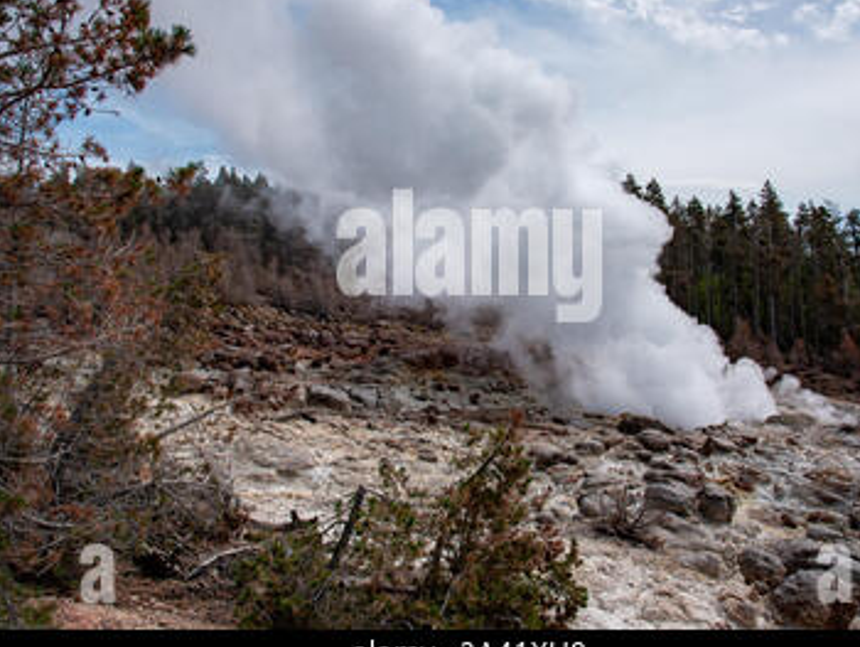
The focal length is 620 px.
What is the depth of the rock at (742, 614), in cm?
578.5
